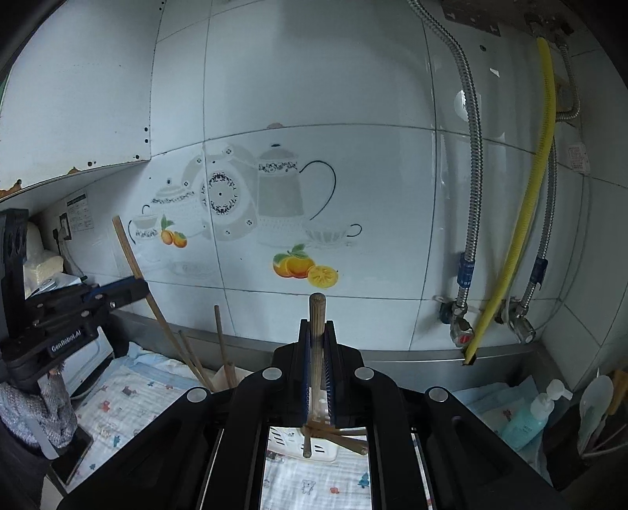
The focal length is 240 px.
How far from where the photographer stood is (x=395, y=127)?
0.845 feet

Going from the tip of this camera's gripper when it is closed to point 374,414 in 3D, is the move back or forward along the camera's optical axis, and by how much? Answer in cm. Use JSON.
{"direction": "back", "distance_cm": 6.9}

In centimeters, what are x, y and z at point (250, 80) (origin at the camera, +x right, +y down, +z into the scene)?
(-8.9, -26.3, 25.7)

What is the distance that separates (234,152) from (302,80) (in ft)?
0.46

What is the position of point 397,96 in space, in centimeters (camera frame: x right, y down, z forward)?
(10.7, -21.8, 23.9)

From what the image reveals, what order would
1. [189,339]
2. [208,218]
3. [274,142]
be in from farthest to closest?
1. [189,339]
2. [208,218]
3. [274,142]

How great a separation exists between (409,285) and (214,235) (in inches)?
12.36

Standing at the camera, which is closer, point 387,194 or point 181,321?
point 387,194

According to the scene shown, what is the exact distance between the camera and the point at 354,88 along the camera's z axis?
245mm

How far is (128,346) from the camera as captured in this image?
531 mm

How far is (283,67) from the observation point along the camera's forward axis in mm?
244

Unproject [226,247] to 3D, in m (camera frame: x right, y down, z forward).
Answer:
(-0.140, -0.031, 0.370)

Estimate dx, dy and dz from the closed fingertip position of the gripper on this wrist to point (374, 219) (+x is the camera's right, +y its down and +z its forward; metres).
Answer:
(0.080, -0.100, 0.184)

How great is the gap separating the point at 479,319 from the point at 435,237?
17.8cm

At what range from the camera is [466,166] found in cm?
25.7

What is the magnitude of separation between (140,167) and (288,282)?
1.157 feet

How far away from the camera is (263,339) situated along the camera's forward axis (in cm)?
43.7

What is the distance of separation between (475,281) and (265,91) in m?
0.42

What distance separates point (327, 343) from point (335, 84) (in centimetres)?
30.6

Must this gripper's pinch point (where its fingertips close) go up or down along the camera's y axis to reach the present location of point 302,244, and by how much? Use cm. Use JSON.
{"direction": "up", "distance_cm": 6.8}

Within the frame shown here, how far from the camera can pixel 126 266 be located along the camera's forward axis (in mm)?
439

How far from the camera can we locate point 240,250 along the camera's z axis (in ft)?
1.21

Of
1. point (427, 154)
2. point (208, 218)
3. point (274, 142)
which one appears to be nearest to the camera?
point (427, 154)

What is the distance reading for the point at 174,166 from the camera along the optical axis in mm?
326

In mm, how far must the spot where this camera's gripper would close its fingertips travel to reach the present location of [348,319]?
266

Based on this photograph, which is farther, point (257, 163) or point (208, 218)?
point (208, 218)

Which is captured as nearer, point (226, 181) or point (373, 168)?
point (373, 168)
